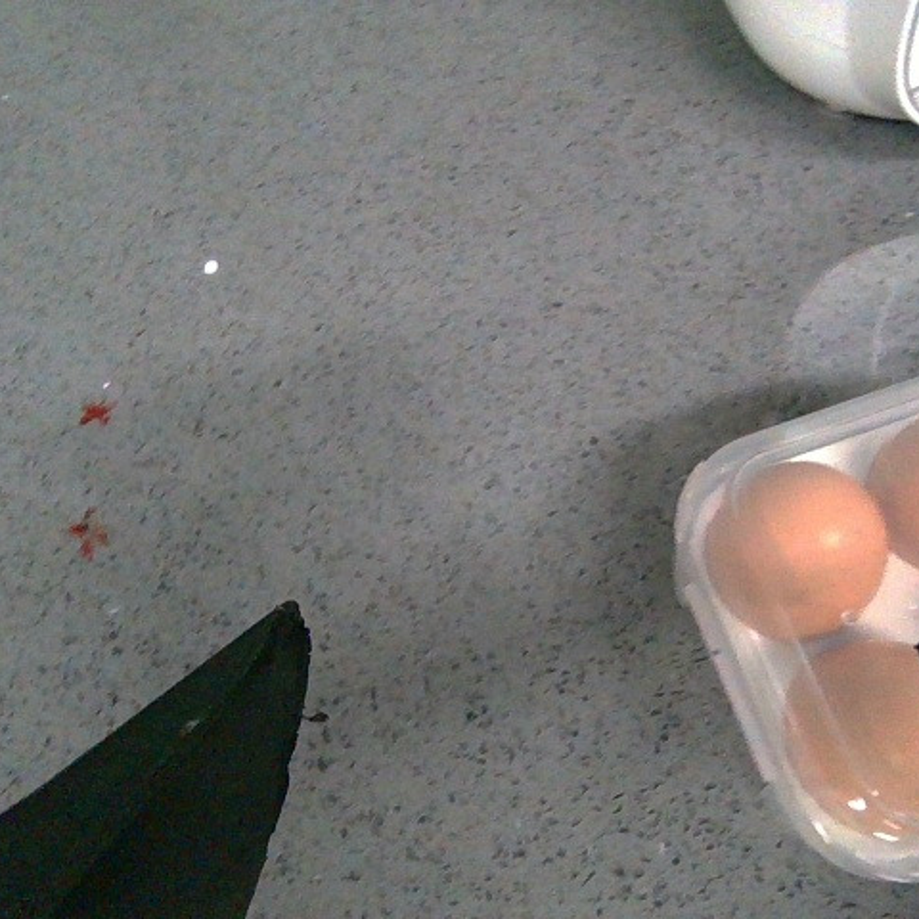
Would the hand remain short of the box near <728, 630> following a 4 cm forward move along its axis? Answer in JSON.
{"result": true}

